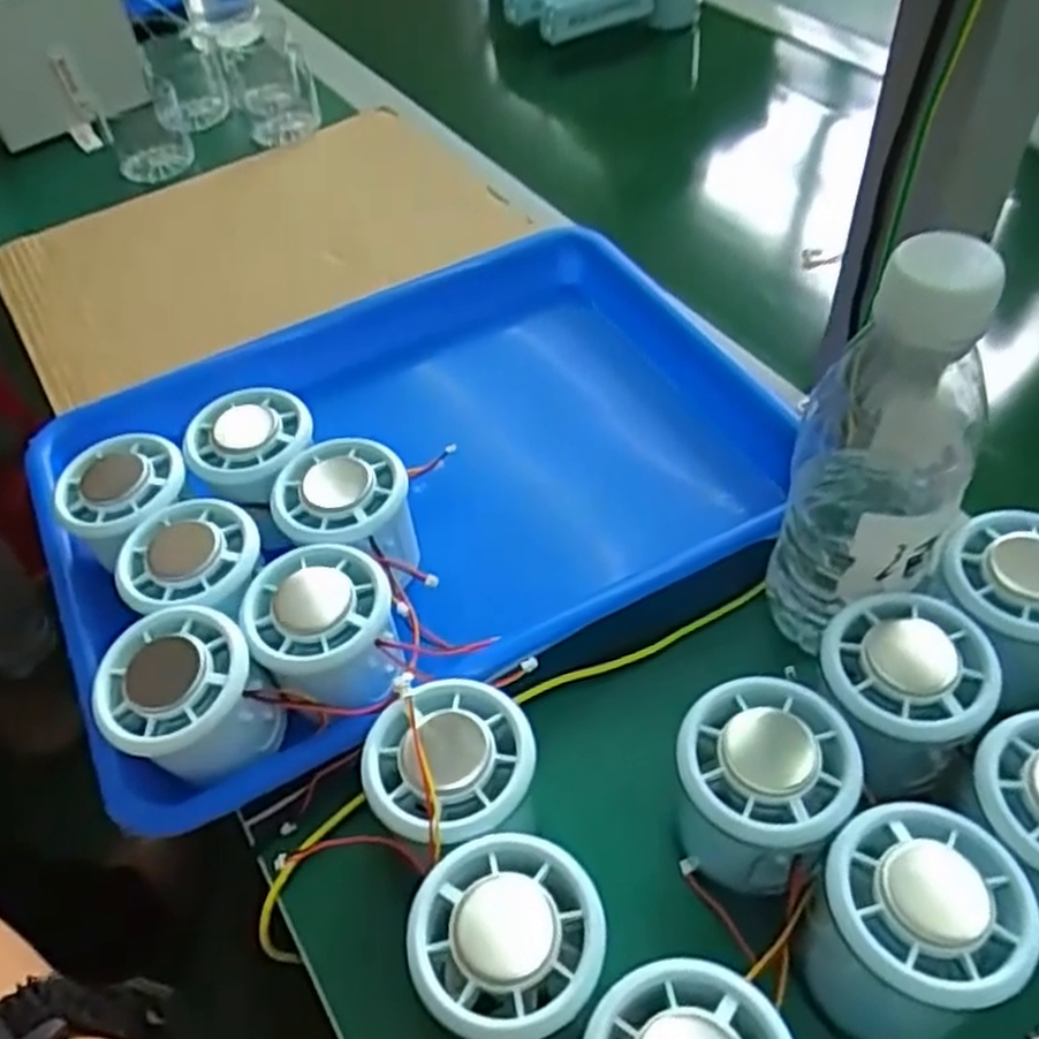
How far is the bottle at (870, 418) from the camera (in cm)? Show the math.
Edge pixels: (919, 234), (813, 653)
Actual size ≈ 15.5 cm
Size in pixels = sqrt((919 - 813)^2 + (653 - 234)^2) = 432 px
Focal length ≈ 920 px
Distance = focal length * actual size / size in pixels = 920 * 15.5 / 432 = 33.0 cm
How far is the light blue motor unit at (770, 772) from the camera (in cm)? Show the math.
Edge pixels: (770, 677), (770, 895)
Actual size ≈ 7.5 cm
Size in pixels = 895 - 677 = 218 px
Distance = focal length * actual size / size in pixels = 920 * 7.5 / 218 = 31.7 cm
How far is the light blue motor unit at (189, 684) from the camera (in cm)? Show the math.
Edge pixels: (92, 711), (286, 711)
Actual size ≈ 7.3 cm
Size in pixels = 286 - 92 = 194 px
Distance = focal length * actual size / size in pixels = 920 * 7.3 / 194 = 34.6 cm
